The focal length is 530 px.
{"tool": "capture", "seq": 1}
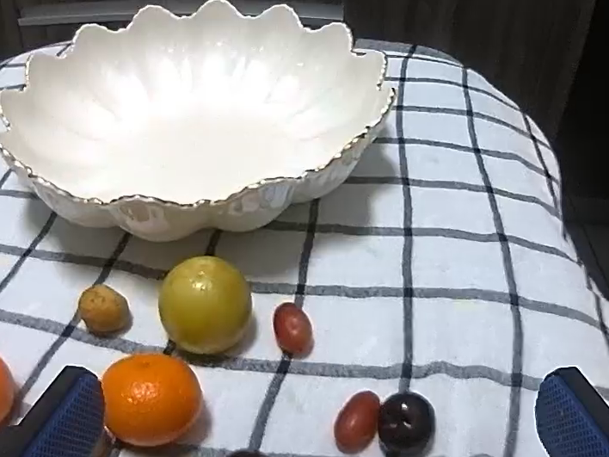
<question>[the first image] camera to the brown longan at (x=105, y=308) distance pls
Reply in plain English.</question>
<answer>The depth is 25.5 cm.</answer>
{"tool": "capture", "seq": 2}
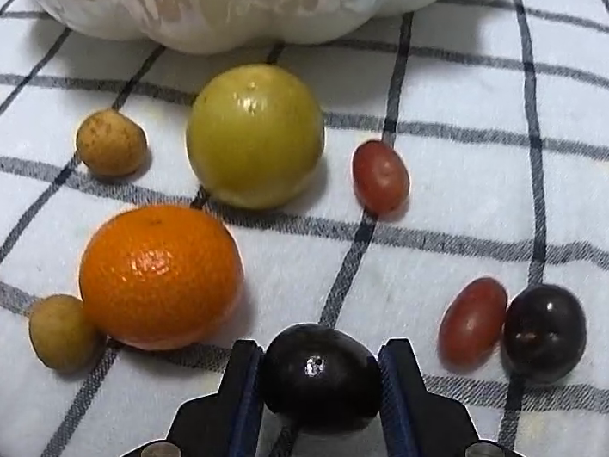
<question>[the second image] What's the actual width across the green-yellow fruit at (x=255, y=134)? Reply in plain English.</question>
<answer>The green-yellow fruit at (x=255, y=134): about 4.6 cm.</answer>
